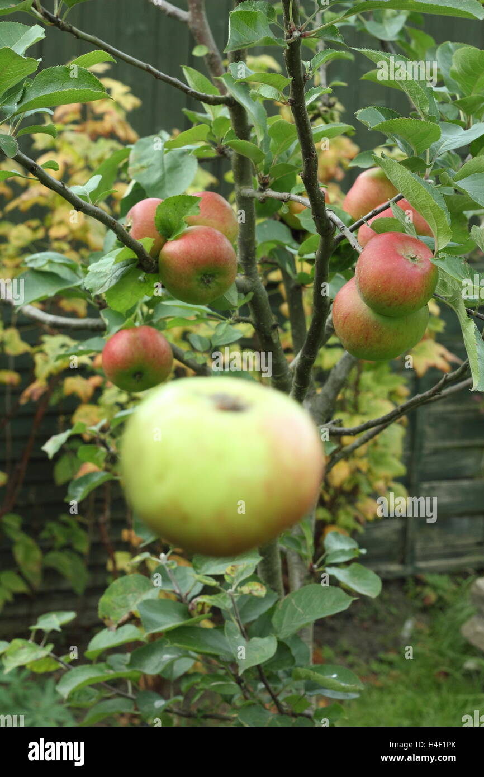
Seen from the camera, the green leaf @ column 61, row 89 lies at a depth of 834 millimetres.
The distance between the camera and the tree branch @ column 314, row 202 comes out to 811 millimetres.
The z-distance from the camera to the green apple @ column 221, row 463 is 447 millimetres.
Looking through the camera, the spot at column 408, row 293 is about 731 millimetres away.
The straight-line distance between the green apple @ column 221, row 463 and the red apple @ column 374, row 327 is 365 millimetres.
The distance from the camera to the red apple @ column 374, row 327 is 788 millimetres.
